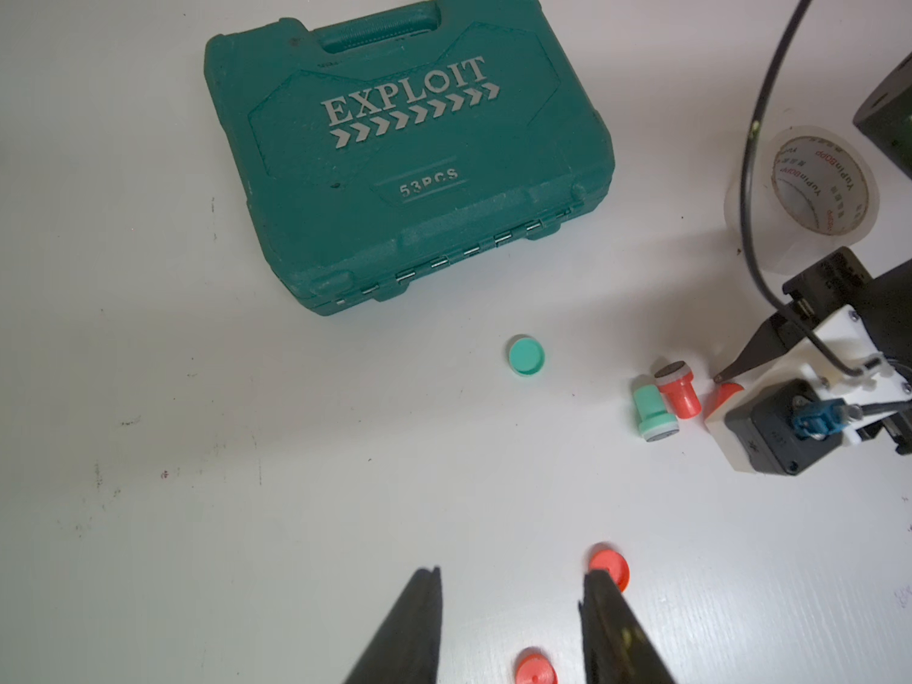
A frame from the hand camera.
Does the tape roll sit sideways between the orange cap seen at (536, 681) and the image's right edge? yes
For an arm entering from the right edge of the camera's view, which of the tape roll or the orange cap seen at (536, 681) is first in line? the tape roll
